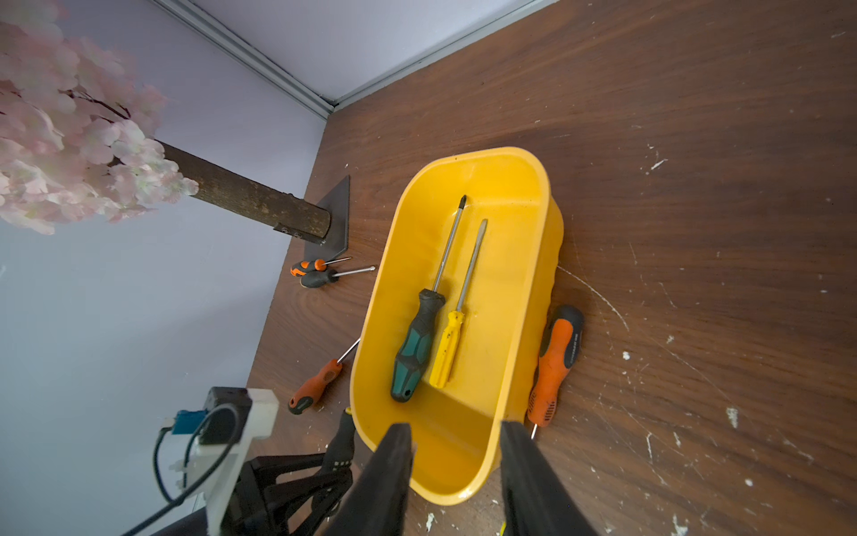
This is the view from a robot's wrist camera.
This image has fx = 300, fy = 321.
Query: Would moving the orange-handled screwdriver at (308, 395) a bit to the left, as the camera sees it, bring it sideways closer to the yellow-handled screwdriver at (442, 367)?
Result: No
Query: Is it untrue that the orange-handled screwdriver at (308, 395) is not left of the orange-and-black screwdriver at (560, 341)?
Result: Yes
